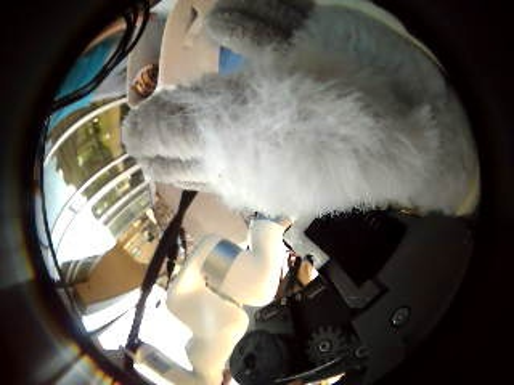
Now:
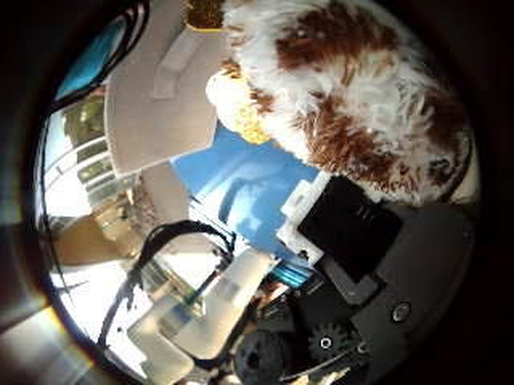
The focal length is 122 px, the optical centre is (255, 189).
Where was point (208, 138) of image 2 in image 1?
hidden
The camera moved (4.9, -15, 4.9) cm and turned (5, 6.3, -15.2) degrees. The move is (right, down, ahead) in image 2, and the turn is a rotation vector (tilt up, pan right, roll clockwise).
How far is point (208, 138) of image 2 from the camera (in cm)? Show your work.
Same point in image 1: hidden, so can't triangulate
Depth: about 20.1 cm
